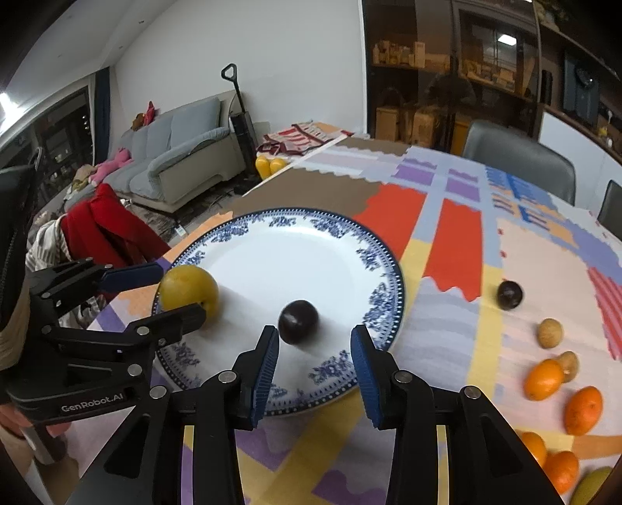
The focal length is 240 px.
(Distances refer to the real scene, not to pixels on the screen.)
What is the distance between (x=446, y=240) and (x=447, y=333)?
0.118m

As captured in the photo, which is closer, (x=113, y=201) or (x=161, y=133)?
(x=113, y=201)

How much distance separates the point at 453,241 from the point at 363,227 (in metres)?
0.106

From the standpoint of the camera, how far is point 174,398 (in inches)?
2.56

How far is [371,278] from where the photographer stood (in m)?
0.192

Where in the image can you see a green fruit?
[593, 488]

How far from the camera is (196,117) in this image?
1.633 meters

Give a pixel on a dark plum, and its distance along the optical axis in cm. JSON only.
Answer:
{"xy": [298, 321], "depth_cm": 14.7}

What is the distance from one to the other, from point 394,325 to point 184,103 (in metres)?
2.853

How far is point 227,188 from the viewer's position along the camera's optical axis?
2.000 m

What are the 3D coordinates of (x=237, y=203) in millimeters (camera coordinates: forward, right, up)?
(315, -108, 90)

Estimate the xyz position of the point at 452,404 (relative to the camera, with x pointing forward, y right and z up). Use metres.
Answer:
(0.064, 0.049, -0.048)

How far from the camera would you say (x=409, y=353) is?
0.499 feet

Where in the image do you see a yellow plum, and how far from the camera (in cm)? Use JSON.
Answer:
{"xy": [189, 289], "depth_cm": 15.1}

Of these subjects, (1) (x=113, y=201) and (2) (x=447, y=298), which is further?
(1) (x=113, y=201)

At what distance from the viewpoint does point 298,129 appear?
1.333 metres

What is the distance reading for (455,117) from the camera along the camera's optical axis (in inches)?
32.01

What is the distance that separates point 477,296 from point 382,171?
0.882ft

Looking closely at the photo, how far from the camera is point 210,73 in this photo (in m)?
1.469

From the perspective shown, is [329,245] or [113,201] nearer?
[329,245]
